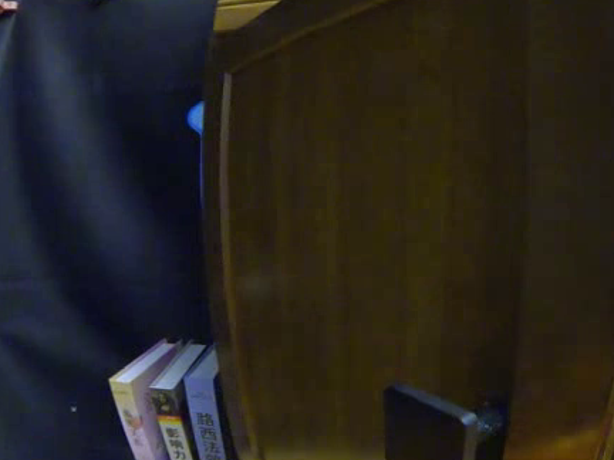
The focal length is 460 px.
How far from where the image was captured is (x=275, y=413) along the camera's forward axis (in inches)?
12.23

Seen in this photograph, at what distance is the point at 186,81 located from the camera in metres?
0.75

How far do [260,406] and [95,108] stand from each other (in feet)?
2.30

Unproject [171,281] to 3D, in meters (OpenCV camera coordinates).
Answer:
(-0.250, 0.100, 0.798)

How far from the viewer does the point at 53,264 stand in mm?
799

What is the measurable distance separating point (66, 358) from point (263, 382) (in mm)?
719

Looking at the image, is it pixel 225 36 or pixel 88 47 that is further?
pixel 88 47

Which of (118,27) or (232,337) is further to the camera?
(118,27)

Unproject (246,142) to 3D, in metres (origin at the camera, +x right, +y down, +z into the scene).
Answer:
(-0.043, -0.067, 0.303)

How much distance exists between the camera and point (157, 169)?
2.533 feet

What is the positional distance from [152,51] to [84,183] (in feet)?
0.96

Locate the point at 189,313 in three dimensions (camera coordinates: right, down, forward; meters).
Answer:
(-0.220, 0.166, 0.805)

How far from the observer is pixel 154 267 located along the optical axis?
79.7 cm

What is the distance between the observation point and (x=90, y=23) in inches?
29.21

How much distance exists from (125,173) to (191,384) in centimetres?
46.2

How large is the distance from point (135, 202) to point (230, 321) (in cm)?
53.3

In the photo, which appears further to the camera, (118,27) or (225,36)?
(118,27)

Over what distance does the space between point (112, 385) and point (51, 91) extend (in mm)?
640

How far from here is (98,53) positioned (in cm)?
74.9

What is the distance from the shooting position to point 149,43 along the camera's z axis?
2.441 ft

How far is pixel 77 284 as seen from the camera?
0.81 meters
